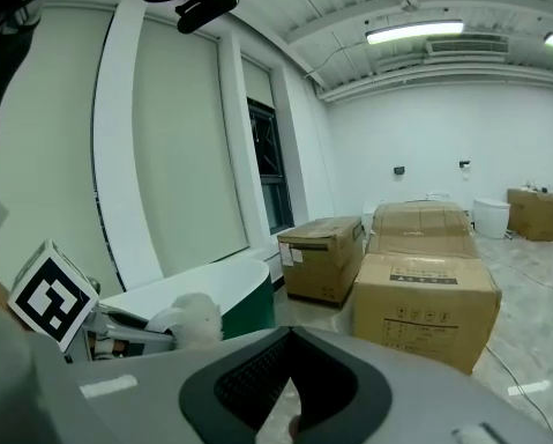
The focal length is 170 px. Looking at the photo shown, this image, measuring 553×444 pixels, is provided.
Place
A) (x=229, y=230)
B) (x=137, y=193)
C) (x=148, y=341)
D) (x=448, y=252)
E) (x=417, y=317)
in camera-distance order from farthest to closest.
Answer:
(x=229, y=230), (x=137, y=193), (x=448, y=252), (x=417, y=317), (x=148, y=341)

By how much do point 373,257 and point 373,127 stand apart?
2.597 meters

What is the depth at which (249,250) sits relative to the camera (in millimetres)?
1430

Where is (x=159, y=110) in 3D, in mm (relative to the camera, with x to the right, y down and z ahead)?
(-777, -746, 970)

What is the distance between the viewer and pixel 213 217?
1268 millimetres

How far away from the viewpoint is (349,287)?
115.0 cm

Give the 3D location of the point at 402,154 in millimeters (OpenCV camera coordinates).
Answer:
(1897, -1096, 2232)

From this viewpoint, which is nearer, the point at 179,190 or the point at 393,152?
the point at 179,190

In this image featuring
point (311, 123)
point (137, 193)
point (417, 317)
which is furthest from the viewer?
point (311, 123)

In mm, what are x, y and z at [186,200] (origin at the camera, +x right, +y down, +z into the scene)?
(-600, -149, 1120)

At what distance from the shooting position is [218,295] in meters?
0.887

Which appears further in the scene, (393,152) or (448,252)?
(393,152)

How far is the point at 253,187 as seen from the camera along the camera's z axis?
134.8 cm

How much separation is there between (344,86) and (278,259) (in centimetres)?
271.8

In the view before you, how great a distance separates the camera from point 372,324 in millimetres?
559

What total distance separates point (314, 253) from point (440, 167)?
8.445 feet

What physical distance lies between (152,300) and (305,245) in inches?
35.37

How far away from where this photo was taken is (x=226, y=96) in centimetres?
131.3

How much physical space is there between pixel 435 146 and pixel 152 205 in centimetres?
338.5

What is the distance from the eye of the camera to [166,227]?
1006 millimetres

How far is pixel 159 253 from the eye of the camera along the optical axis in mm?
957

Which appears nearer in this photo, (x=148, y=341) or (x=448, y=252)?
(x=148, y=341)

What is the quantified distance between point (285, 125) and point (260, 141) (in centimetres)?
34.6
